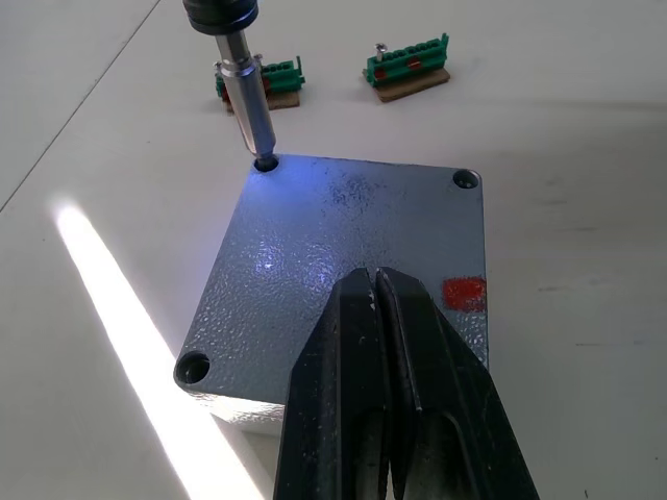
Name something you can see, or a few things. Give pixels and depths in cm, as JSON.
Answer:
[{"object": "lid", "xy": [343, 260], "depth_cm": 11.2}, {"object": "table", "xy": [94, 303], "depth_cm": 16.6}]

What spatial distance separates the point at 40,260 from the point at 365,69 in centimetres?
19.8

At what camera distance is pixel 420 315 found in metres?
0.074

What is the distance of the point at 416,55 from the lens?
0.737ft

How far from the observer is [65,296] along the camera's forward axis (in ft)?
0.552

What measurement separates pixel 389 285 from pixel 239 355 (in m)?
0.042

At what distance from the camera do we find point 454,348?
0.227 feet

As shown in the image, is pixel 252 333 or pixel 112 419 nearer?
pixel 252 333

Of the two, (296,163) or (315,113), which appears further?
(315,113)

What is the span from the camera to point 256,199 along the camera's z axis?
0.128 m

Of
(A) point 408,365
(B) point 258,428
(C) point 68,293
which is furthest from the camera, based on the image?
(C) point 68,293

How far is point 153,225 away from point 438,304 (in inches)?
5.50

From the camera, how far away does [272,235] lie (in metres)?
0.119

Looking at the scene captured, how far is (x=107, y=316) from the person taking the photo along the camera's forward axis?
163mm

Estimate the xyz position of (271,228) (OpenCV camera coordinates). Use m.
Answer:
(-0.018, -0.006, 0.121)

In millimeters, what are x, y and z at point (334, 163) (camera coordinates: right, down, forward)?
(1, -28, 135)

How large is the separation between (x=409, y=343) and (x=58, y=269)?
0.560ft

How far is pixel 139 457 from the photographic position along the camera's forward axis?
13.3cm
